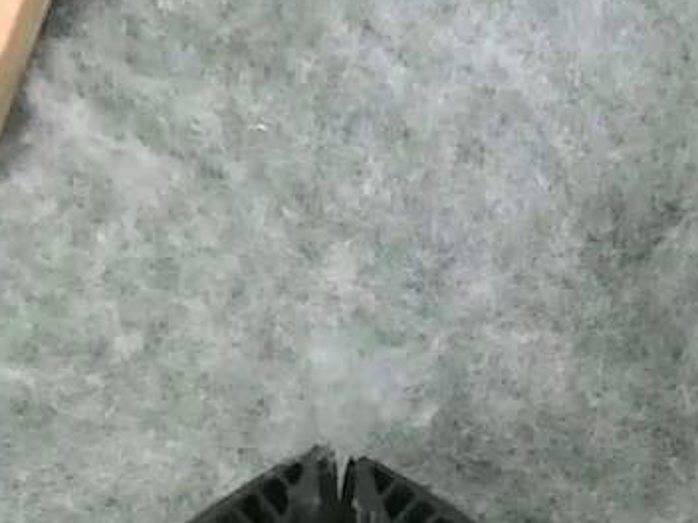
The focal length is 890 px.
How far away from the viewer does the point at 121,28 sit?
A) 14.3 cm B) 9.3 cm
A
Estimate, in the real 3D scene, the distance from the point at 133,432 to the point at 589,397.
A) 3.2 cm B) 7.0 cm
B
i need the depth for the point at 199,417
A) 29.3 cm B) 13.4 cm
B
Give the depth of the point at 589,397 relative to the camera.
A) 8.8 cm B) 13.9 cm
B
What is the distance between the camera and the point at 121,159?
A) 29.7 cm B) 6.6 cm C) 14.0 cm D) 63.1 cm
C
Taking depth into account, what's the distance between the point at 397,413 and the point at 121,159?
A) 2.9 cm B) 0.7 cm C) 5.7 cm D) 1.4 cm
C
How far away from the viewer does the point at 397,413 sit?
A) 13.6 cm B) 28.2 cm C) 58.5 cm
A
